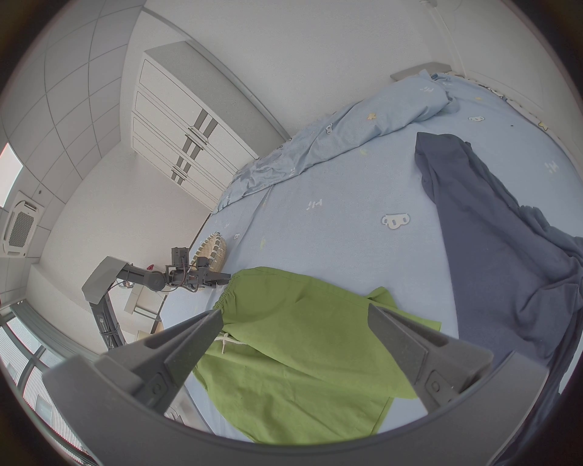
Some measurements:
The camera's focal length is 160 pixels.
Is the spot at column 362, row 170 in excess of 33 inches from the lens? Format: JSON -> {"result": false}
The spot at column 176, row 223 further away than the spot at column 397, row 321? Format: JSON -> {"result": true}
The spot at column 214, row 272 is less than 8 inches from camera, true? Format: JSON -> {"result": false}
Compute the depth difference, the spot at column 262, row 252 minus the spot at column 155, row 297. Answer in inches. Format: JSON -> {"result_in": -75.3}
